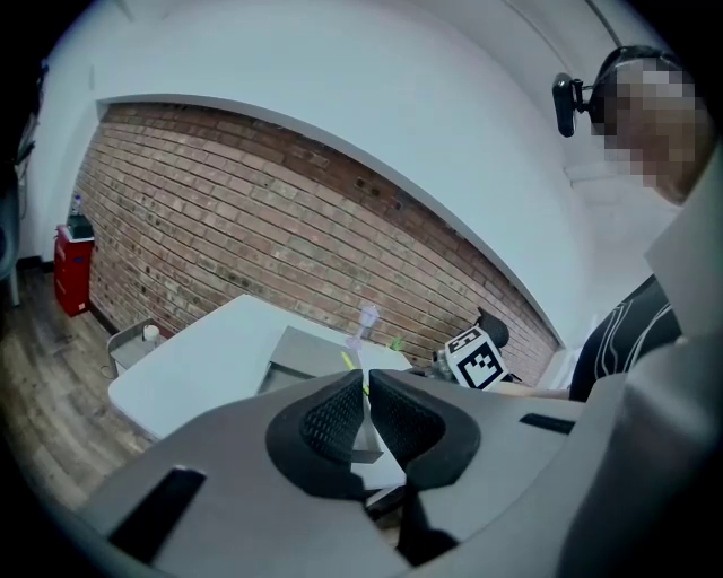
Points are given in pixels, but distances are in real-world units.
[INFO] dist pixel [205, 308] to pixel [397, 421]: 88.1cm
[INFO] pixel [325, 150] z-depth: 58.0cm
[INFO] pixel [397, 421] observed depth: 7.7cm
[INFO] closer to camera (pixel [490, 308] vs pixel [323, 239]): pixel [323, 239]
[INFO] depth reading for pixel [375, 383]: 9.7cm
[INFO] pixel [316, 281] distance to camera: 68.6cm
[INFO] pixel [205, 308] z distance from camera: 59.4cm
